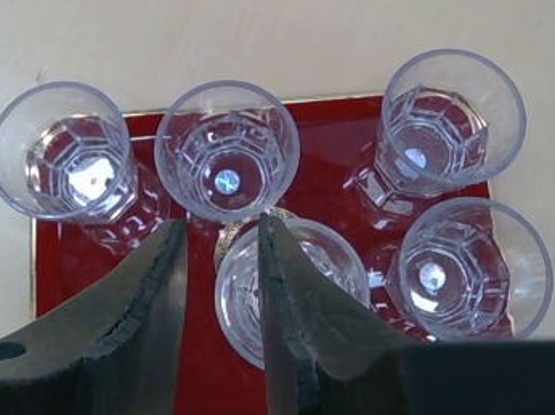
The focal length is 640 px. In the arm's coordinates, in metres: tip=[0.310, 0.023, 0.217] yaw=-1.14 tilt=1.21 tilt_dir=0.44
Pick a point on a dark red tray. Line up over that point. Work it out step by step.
Dark red tray: pixel (220, 393)
Going straight down, the gripper lands at: (241, 306)
Offset right in the picture ≈ -0.012 m
Offset up in the picture ≈ -0.042 m
Picture right, in the arm's axes = (cos(yaw), sin(yaw)) = (cos(-1.14), sin(-1.14)) = (0.418, -0.909)
Picture up, in the arm's axes = (-sin(yaw), cos(yaw)) = (0.909, 0.418)
Move = offset right × picture right + offset up × picture up = -0.012 × (0.418, -0.909) + (-0.042) × (0.909, 0.418) = (-0.043, -0.007) m
Target = tip + move = (0.310, 0.023) + (-0.043, -0.007) = (0.267, 0.016) m
Length of the move = √((-0.043)² + (-0.007)²) = 0.044 m
Lined up before moving (within 0.02 m)? 0.044 ≥ 0.02, so no
